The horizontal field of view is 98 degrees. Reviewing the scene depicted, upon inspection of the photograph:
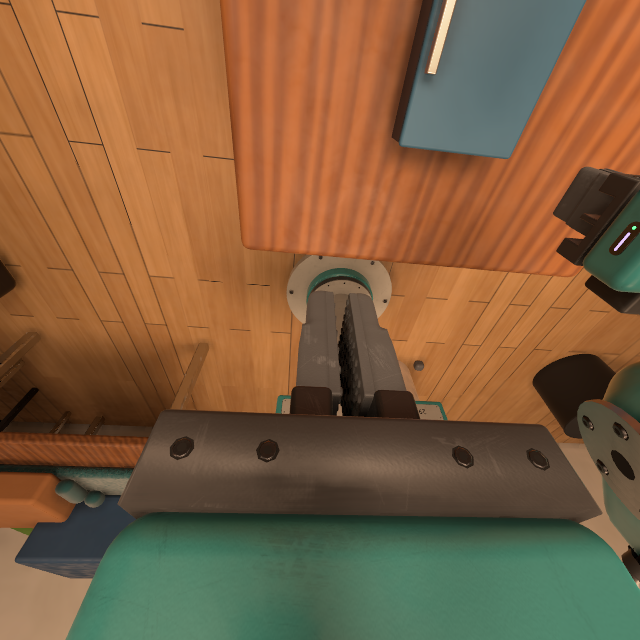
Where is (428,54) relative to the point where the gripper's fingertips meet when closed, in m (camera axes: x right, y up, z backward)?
(0.096, 0.255, -0.131)

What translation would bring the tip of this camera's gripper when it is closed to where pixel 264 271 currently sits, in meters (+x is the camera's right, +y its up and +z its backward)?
(-0.284, 0.244, -1.241)

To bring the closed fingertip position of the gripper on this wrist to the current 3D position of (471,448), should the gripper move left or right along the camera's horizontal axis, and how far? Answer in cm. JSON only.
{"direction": "right", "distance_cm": 2.7}

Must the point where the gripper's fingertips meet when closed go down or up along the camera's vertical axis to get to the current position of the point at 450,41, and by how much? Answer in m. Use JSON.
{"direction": "up", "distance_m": 0.261}

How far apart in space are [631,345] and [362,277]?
6.145ft

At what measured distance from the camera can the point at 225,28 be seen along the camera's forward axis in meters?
0.289

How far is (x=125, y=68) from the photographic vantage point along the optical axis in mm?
879

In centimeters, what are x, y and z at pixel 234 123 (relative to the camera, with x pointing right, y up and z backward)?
(-10.6, 24.4, -34.2)

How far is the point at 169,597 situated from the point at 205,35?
4.080ft

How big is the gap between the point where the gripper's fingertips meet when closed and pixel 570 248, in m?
0.180

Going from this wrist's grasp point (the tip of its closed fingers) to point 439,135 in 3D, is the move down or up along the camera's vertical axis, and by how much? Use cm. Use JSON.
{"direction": "up", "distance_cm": 20.6}

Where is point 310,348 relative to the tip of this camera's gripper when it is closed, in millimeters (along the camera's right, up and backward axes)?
(-11, -8, 40)

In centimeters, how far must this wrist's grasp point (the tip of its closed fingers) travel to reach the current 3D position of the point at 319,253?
34.6

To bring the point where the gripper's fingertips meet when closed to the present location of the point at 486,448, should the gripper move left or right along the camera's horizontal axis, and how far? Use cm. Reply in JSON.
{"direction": "right", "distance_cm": 3.1}

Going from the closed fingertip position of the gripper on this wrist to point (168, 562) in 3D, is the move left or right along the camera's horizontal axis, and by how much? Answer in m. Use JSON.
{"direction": "left", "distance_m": 0.031}

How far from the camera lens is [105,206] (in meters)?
1.158

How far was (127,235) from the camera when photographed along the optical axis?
1.243m

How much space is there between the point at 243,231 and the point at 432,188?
0.287 metres

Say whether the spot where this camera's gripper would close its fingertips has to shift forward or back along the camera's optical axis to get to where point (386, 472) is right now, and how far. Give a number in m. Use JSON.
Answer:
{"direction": "back", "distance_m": 0.074}

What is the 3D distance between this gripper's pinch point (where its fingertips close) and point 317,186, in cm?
32.1
